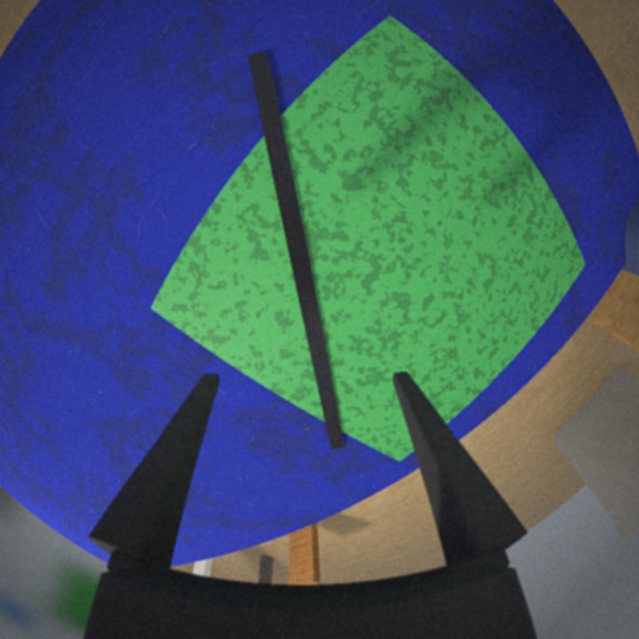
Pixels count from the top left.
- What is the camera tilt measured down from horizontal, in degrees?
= 67
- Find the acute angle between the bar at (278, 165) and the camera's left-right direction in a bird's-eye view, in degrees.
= 80
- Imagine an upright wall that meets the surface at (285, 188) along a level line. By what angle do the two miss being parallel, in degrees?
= 90
